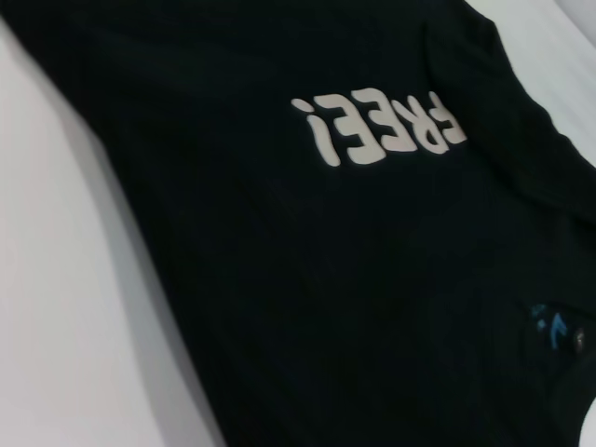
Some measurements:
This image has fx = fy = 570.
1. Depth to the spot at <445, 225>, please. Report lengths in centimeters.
35.3 cm
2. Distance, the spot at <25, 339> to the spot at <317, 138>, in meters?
0.195 m
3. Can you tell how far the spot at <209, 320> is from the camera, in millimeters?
221 mm
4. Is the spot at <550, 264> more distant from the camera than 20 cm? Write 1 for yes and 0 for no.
1
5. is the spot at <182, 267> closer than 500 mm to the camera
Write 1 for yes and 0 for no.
1
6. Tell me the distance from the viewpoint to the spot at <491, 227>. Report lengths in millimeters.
382 mm
